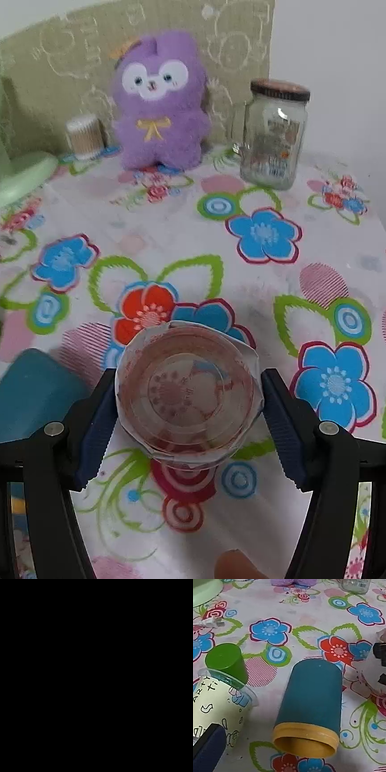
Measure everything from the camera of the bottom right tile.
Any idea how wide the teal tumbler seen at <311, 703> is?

around 2.5 inches

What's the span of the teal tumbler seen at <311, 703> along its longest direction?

around 4.5 inches

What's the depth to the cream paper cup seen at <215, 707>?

around 6.7 inches

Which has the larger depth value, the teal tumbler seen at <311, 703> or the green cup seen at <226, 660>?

the green cup

